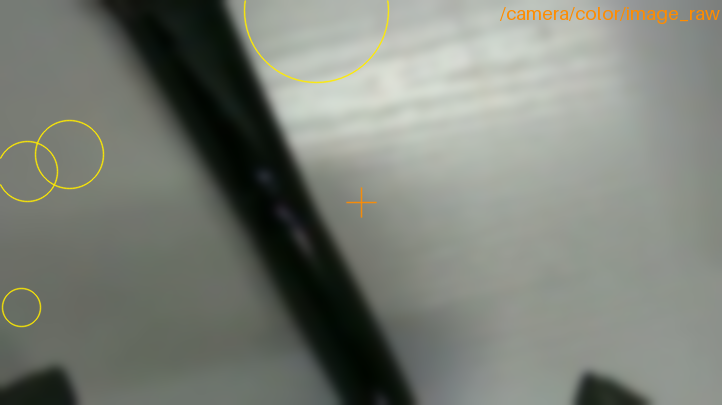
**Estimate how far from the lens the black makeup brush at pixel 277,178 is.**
163 mm.

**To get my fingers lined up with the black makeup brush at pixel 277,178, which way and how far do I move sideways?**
Left by 8 mm.

